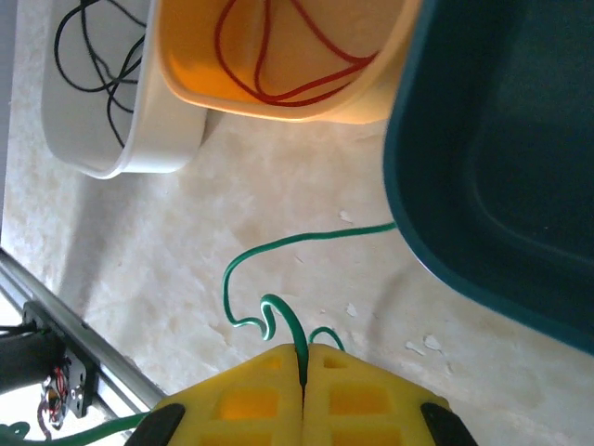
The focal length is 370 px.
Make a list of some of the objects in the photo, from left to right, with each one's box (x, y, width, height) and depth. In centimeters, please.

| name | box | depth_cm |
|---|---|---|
| white plastic container | [42, 0, 164, 178] | 24.9 |
| black wire | [53, 0, 94, 148] | 33.3 |
| orange plastic container | [157, 0, 264, 124] | 21.8 |
| dark green plastic bin | [384, 0, 210, 354] | 16.4 |

